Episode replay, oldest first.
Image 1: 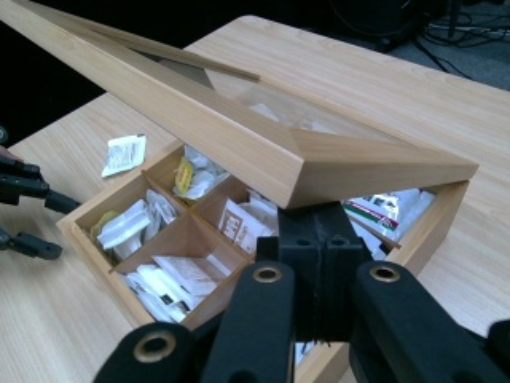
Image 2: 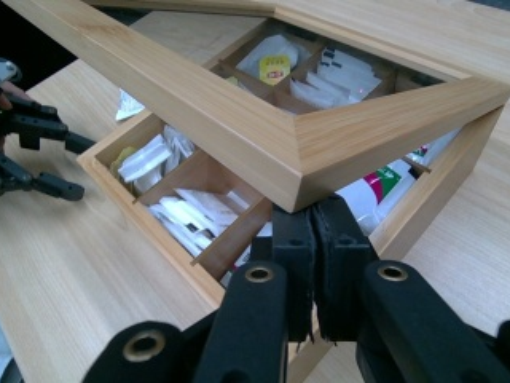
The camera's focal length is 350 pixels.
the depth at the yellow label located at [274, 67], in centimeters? 31.6cm
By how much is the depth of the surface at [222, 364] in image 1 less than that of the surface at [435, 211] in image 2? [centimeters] 20.5cm
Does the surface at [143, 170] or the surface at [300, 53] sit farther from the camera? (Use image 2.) The surface at [300, 53]
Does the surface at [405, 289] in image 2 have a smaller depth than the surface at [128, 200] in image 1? Yes
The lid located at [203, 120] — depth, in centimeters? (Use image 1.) 10.4cm
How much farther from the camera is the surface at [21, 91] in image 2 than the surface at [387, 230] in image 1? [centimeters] 12.4cm
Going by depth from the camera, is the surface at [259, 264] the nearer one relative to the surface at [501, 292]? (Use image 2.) Yes
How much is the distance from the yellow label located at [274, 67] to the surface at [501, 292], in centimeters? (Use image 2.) 25.4cm
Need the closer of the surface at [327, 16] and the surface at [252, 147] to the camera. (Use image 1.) The surface at [252, 147]
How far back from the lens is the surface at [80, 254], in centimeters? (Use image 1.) 26.3cm
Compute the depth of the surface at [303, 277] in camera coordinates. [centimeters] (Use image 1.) 7.6cm
